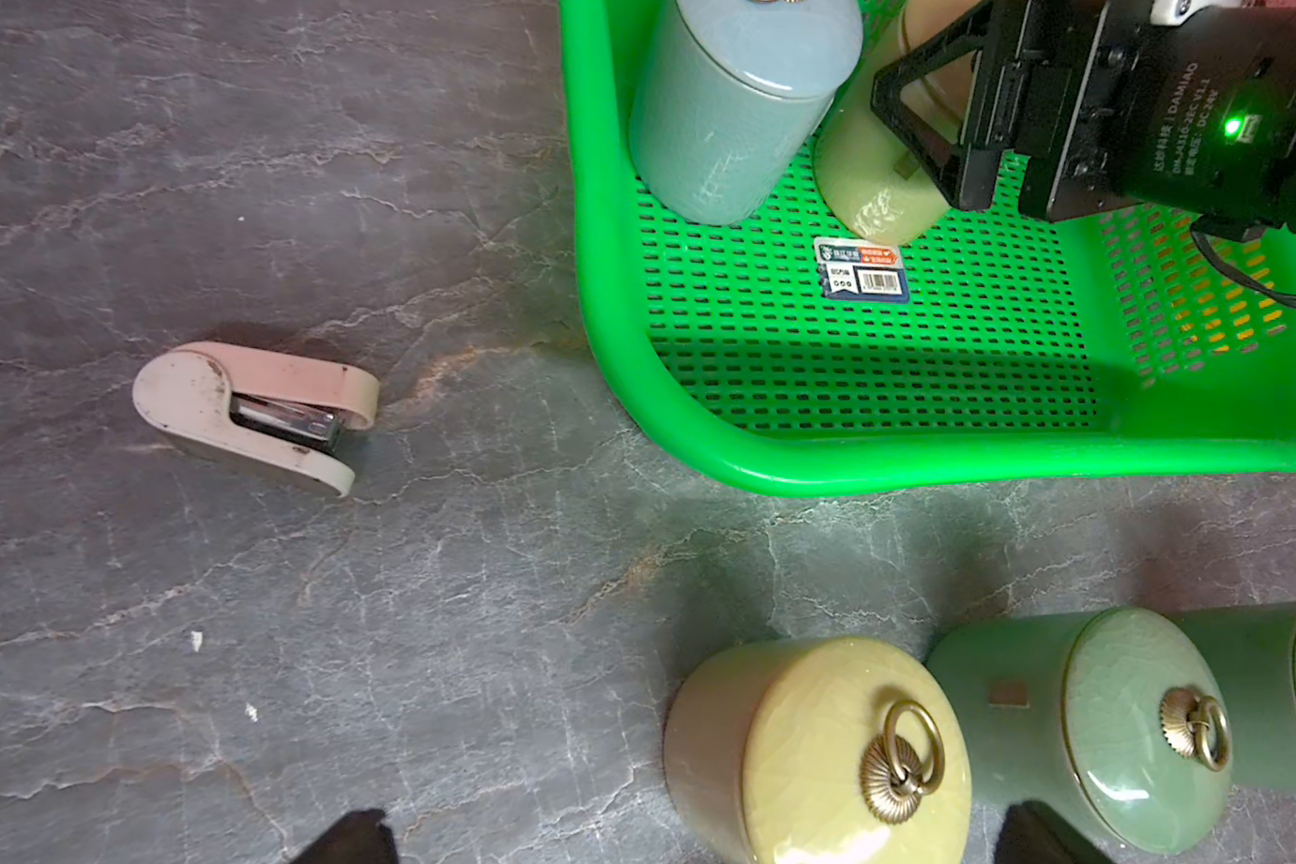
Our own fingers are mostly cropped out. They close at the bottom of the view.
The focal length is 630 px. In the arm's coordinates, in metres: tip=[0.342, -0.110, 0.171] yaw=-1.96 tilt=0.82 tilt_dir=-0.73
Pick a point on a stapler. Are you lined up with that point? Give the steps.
Stapler: pixel (254, 406)
Where the gripper would land if lowered straight down: (552, 742)
Gap right in the picture ≈ -0.109 m
Gap up in the picture ≈ 0.105 m
Picture right, in the arm's axes = (cos(yaw), sin(yaw)) = (cos(-1.96), sin(-1.96)) = (-0.379, -0.925)
Picture up, in the arm's axes = (-sin(yaw), cos(yaw)) = (0.925, -0.379)
Move = gap right · picture right + gap up · picture up = -0.109 · (-0.379, -0.925) + 0.105 · (0.925, -0.379) = (0.138, 0.061) m
New position = tip + move = (0.342, -0.110) + (0.138, 0.061) = (0.480, -0.049) m
Distance to move = √(0.138² + 0.061²) = 0.151 m
Lined up (within 0.02 m)? 0.151 ≥ 0.02, so no
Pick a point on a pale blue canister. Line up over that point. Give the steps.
Pale blue canister: pixel (761, 35)
Where the gripper would land if lowered straight down: (552, 742)
Gap right in the picture ≈ 0.049 m
Gap up in the picture ≈ 0.233 m
Picture right, in the arm's axes = (cos(yaw), sin(yaw)) = (cos(-1.96), sin(-1.96)) = (-0.379, -0.925)
Picture up, in the arm's axes = (-sin(yaw), cos(yaw)) = (0.925, -0.379)
Move = gap right · picture right + gap up · picture up = 0.049 · (-0.379, -0.925) + 0.233 · (0.925, -0.379) = (0.197, -0.134) m
New position = tip + move = (0.342, -0.110) + (0.197, -0.134) = (0.539, -0.244) m
Distance to move = √(0.197² + (-0.134)²) = 0.238 m
Lined up before moving (within 0.02 m)? 0.238 ≥ 0.02, so no
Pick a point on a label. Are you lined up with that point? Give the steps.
Label: pixel (861, 269)
Where the gripper would land if lowered straight down: (552, 742)
Gap right in the picture ≈ 0.151 m
Gap up in the picture ≈ 0.220 m
Picture right, in the arm's axes = (cos(yaw), sin(yaw)) = (cos(-1.96), sin(-1.96)) = (-0.379, -0.925)
Picture up, in the arm's axes = (-sin(yaw), cos(yaw)) = (0.925, -0.379)
Move = gap right · picture right + gap up · picture up = 0.151 · (-0.379, -0.925) + 0.220 · (0.925, -0.379) = (0.146, -0.223) m
New position = tip + move = (0.342, -0.110) + (0.146, -0.223) = (0.488, -0.333) m
Distance to move = √(0.146² + (-0.223)²) = 0.267 m
Lined up (within 0.02 m)? 0.267 ≥ 0.02, so no
